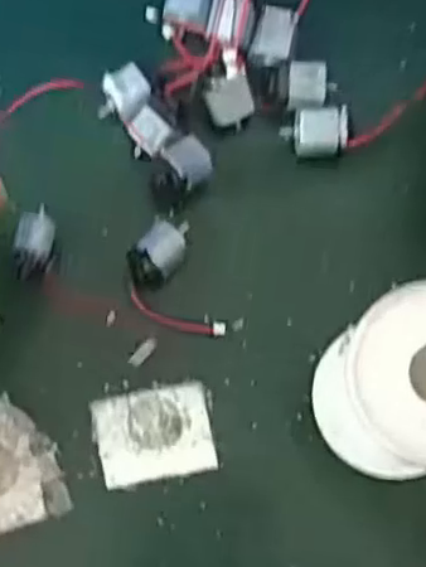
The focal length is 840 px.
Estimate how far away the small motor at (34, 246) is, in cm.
34.6
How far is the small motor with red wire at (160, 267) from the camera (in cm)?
34.4
